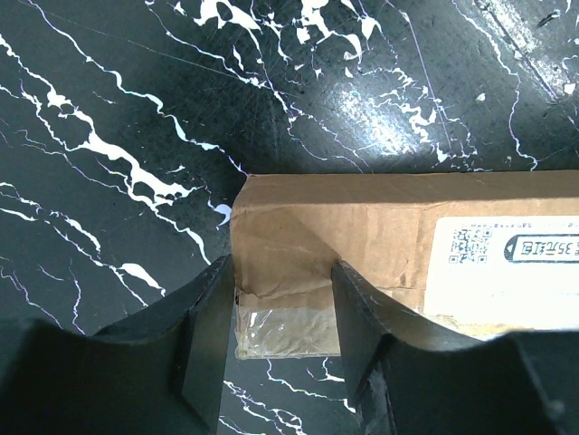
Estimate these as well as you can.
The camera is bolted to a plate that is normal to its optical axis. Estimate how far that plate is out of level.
18 deg.
